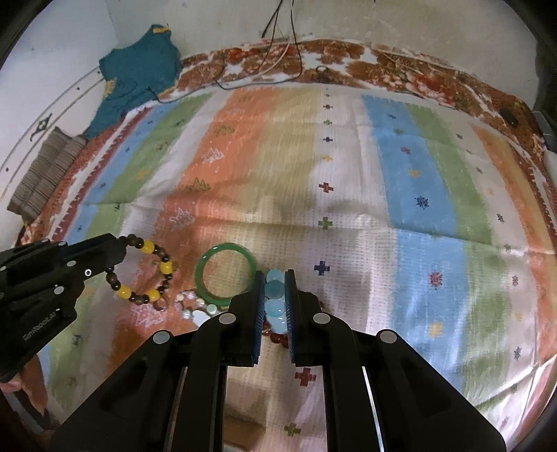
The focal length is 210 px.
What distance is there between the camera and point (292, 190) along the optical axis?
27.8 cm

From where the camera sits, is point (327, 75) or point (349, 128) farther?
point (327, 75)

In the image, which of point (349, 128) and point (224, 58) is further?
point (224, 58)

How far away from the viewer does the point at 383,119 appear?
14.14 inches

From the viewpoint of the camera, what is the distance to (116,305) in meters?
0.21

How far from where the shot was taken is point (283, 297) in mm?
114

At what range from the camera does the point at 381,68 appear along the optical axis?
47.9 cm

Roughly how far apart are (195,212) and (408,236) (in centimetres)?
27.5

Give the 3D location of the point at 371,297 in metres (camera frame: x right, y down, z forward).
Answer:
(0.095, 0.072, 0.196)

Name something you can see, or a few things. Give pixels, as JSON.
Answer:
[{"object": "folded striped cloth", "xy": [45, 167]}, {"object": "light blue bead bracelet", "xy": [274, 299]}]

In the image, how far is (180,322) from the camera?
203 mm

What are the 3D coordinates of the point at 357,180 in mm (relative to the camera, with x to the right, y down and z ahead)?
(110, -64, 277)

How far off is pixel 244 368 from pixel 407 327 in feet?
0.56

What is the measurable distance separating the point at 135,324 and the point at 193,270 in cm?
10.6

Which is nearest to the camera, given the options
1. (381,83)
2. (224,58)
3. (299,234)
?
(299,234)

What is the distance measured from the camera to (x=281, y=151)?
323 millimetres

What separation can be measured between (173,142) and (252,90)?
0.799 ft

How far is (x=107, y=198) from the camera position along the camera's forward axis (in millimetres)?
323
